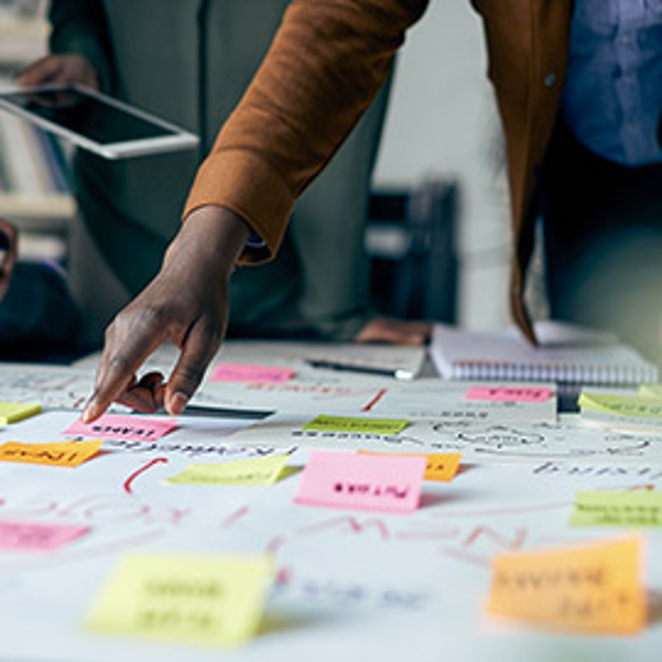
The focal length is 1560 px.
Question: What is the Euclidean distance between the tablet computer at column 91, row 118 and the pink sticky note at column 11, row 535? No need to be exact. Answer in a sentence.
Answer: The 3D distance between the tablet computer at column 91, row 118 and the pink sticky note at column 11, row 535 comes to 809 mm.

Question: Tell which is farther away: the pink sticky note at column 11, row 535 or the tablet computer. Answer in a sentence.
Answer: Between the pink sticky note at column 11, row 535 and the tablet computer, the one lying at greater depth is the tablet computer.

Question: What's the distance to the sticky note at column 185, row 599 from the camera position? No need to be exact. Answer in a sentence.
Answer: Looking through the camera, the sticky note at column 185, row 599 is about 762 mm away.

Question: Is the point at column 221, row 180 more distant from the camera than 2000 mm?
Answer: no

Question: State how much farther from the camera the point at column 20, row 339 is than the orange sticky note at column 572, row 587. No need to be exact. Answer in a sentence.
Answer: The front-to-back separation from the orange sticky note at column 572, row 587 back to the point at column 20, row 339 is 852 mm.

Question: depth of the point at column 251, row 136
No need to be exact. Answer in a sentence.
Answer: The point at column 251, row 136 sits 1170 mm from the camera.

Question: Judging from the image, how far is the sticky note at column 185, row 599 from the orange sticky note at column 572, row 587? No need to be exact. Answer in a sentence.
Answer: The real-world distance between the sticky note at column 185, row 599 and the orange sticky note at column 572, row 587 is approximately 190 mm.

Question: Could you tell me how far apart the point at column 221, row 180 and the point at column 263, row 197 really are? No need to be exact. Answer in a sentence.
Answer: The point at column 221, row 180 and the point at column 263, row 197 are 34 mm apart.

